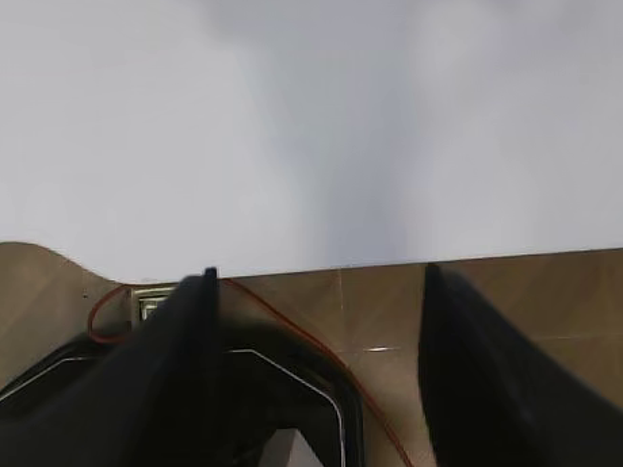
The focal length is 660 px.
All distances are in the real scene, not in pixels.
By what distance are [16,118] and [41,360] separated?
0.981 m

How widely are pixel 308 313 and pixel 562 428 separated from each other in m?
1.135

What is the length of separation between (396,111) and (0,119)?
186 millimetres

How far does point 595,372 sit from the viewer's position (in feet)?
3.859

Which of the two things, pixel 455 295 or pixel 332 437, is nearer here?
pixel 455 295

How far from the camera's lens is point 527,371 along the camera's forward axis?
0.281 ft

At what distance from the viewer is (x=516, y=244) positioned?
0.998 ft

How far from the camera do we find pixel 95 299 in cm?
121.6

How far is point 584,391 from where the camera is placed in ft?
0.269

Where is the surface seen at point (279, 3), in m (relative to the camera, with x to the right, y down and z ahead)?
(-0.015, -0.108, 0.305)

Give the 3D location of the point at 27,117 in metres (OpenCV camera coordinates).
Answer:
(-0.133, -0.055, 0.313)

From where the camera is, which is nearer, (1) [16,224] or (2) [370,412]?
(1) [16,224]

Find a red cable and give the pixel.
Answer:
(318, 344)

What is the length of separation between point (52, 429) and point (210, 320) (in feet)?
0.133

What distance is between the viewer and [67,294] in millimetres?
1218

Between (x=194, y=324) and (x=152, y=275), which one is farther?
(x=152, y=275)

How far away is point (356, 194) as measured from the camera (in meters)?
0.307

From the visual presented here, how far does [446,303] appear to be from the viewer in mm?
103
